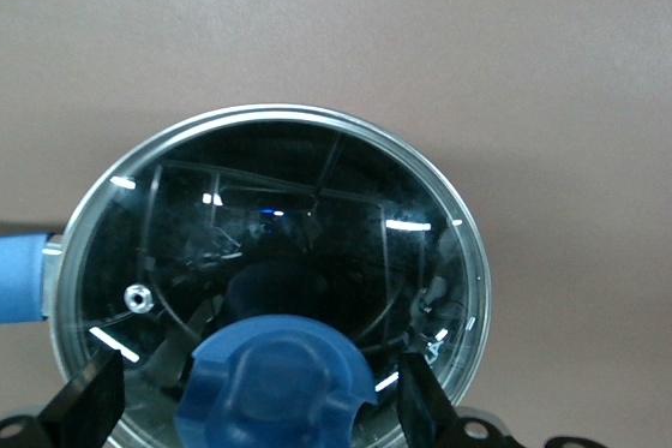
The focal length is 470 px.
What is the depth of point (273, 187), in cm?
19.0
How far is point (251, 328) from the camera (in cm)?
14.6
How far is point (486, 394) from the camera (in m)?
0.30
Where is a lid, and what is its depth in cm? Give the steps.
Pixel: (255, 209)
Edges: (57, 285), (489, 287)
Span in pixels = √((489 − 57)² + (287 − 285)²) = 432 px
Actual span ≈ 17.9 cm
Distance from the camera = focal length × actual span ÷ span in pixels = 470 × 17.9 ÷ 432 = 19.5 cm
